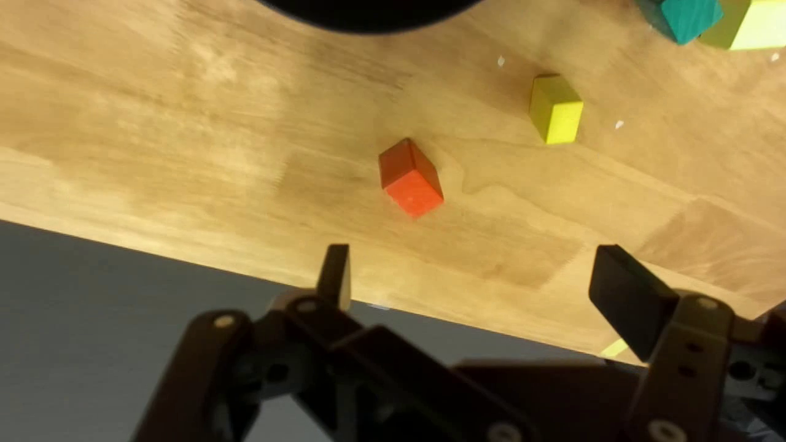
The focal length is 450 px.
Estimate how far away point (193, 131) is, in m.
0.29
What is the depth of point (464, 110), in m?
0.30
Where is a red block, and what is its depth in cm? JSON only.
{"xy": [411, 182], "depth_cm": 29.1}
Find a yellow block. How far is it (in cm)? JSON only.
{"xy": [556, 110], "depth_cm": 26.6}
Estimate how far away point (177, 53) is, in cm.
26.1
